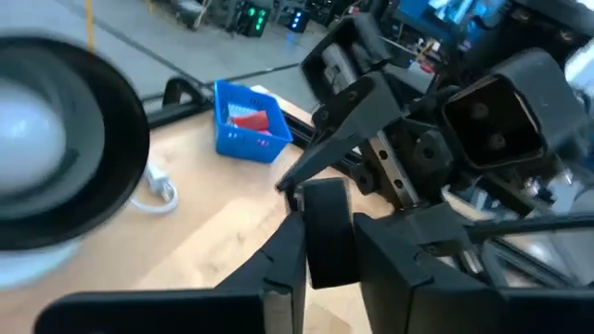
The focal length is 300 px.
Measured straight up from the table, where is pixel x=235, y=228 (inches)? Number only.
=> 0
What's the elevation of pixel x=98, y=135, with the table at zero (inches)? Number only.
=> 5
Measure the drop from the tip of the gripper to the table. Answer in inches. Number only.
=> 7
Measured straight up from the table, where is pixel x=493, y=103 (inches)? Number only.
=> 9
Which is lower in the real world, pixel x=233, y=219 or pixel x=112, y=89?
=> pixel x=233, y=219
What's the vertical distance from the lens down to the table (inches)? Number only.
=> 10
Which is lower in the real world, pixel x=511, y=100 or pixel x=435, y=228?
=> pixel x=435, y=228
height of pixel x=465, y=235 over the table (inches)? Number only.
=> 7
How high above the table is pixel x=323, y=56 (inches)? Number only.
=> 9
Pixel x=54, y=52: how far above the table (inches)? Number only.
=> 7
